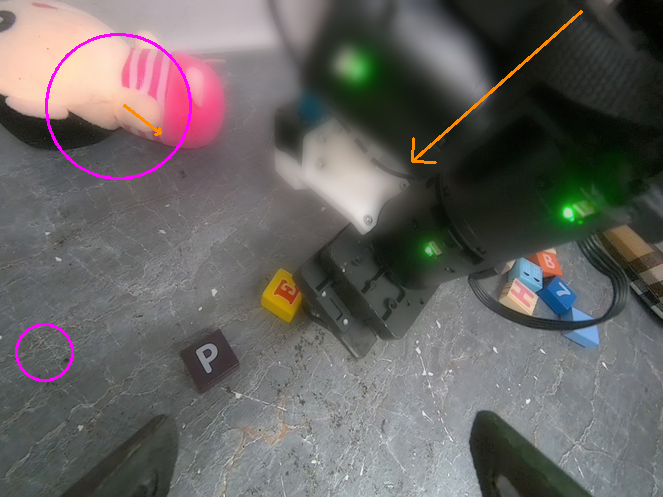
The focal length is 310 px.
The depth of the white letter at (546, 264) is 358mm.
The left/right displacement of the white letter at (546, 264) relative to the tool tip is 258mm to the right.
